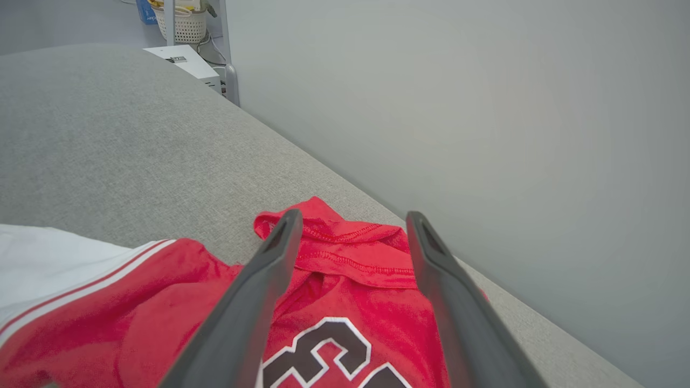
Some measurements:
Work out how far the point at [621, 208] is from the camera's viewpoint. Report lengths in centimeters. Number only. 30.0
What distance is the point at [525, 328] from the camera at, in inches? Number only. 9.4
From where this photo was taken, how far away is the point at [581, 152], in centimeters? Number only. 30.0
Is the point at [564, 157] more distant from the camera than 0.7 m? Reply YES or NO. NO
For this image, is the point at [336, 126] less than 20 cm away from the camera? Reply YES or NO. NO
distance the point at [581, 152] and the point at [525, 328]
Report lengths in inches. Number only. 8.4
